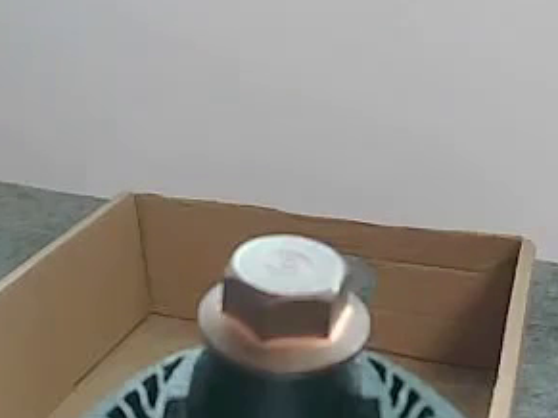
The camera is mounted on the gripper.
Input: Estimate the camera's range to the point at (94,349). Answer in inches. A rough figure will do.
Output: About 15 inches.
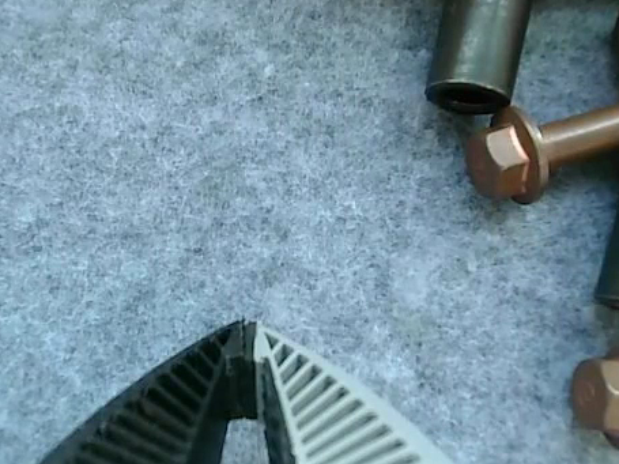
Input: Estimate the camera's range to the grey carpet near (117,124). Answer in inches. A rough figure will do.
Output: About 5 inches.
